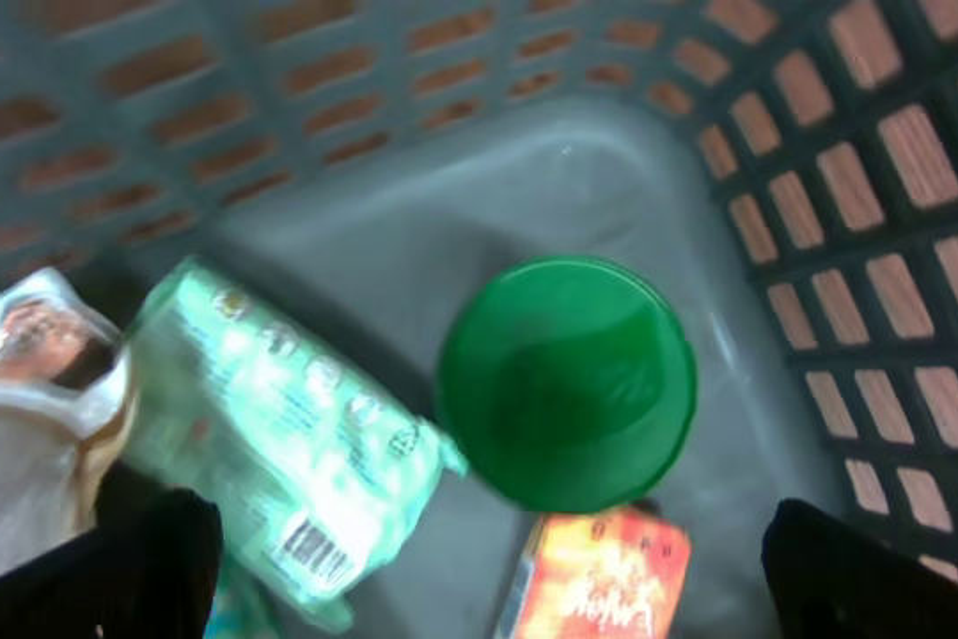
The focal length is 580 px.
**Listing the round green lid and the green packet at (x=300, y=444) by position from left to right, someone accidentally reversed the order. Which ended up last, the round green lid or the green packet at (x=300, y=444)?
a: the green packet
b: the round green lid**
a: the green packet

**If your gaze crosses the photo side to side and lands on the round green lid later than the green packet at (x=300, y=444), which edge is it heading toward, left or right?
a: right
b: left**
a: right

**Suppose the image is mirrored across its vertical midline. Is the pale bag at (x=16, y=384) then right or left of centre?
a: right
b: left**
a: right

